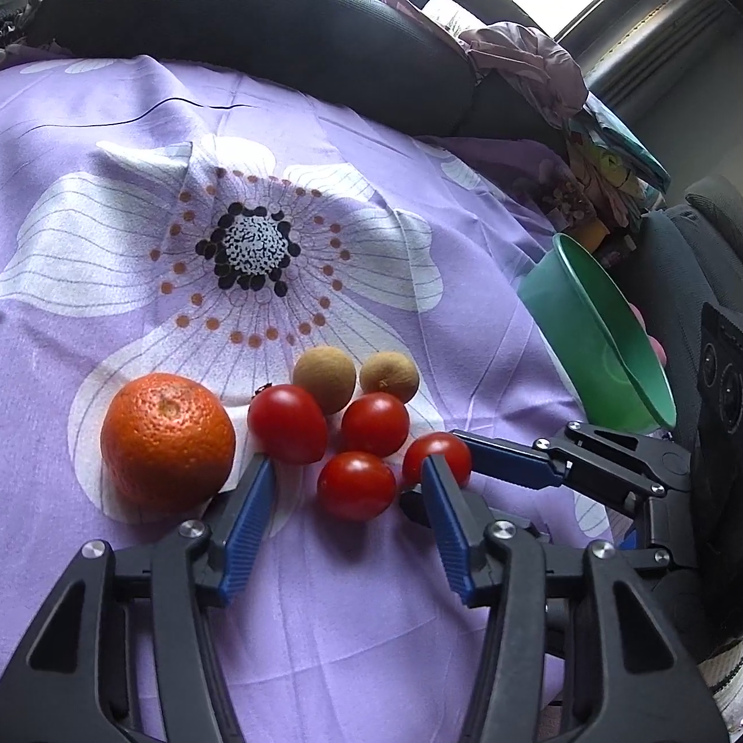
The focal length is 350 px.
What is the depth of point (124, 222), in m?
0.122
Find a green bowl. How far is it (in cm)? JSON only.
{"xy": [576, 305], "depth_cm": 19.9}
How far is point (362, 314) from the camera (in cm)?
17.9
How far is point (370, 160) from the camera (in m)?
0.306
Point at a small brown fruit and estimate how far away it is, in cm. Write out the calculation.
Location: (326, 372)
Opposite edges: (303, 353), (350, 399)
Size in pixels = √((350 - 303)² + (399 - 353)²) = 66 px
Actual size ≈ 2.6 cm
Depth = focal length × actual size / size in pixels = 350 × 2.6 / 66 = 13.8 cm
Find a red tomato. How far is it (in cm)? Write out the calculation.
Location: (284, 416)
Opposite edges: (264, 389), (315, 461)
Size in pixels = √((315 - 264)² + (461 - 389)²) = 88 px
Actual size ≈ 3.1 cm
Depth = focal length × actual size / size in pixels = 350 × 3.1 / 88 = 12.3 cm
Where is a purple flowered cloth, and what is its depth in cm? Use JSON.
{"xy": [100, 223], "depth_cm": 11.1}
